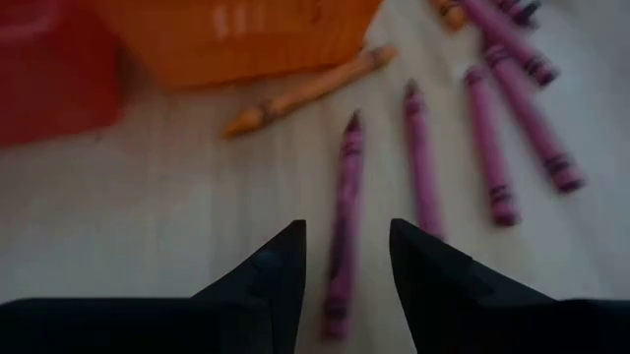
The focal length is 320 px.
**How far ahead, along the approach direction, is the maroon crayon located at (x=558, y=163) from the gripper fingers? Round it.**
3 cm.

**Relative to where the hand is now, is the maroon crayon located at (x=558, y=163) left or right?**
That's right.

